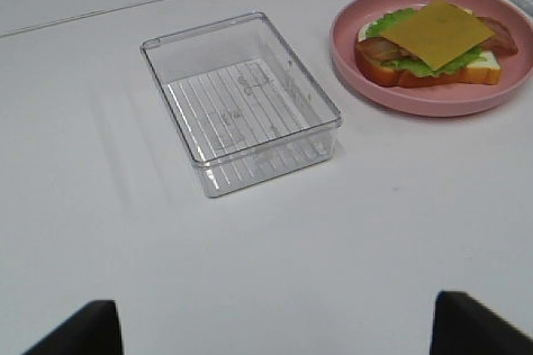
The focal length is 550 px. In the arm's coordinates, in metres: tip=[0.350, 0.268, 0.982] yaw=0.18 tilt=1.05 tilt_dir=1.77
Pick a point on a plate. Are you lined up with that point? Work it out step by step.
Plate: pixel (448, 100)
Where the gripper would land if lowered vertically: below the image
Error right in the image ≈ 0.161 m
Error up in the image ≈ 0.338 m
Image right, in the arm's axes = (cos(yaw), sin(yaw)) = (cos(0.18), sin(0.18)) = (0.984, 0.179)
Image up, in the arm's axes = (-sin(yaw), cos(yaw)) = (-0.179, 0.984)
Move = error right · image right + error up · image up = 0.161 · (0.984, 0.179) + 0.338 · (-0.179, 0.984) = (0.098, 0.361) m
Target = tip + move = (0.350, 0.268) + (0.098, 0.361) = (0.448, 0.629) m
Distance to move = √(0.098² + 0.361²) = 0.374 m
Lined up (within 0.02 m)? 0.374 ≥ 0.02, so no
